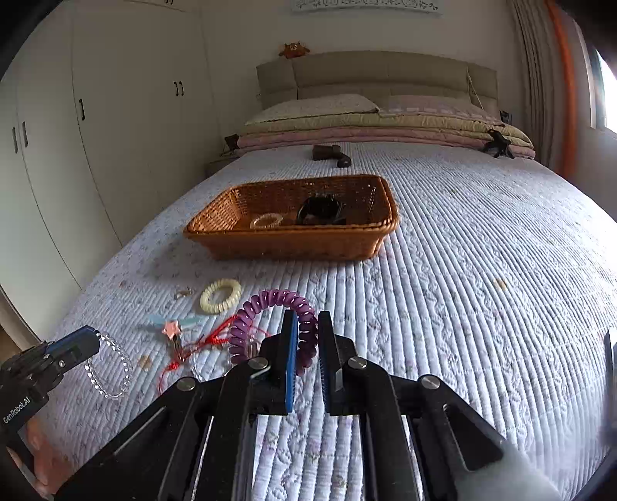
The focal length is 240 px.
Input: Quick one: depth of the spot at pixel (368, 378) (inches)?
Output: 2.8 in or so.
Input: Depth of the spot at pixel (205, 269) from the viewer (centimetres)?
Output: It's 33.0 cm away.
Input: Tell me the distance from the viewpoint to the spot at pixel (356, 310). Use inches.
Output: Somewhere near 9.3 in.
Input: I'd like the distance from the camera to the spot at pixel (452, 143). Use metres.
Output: Maybe 0.933 m.
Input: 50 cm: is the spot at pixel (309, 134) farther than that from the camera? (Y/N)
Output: Y
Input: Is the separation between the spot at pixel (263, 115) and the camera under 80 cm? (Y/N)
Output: N
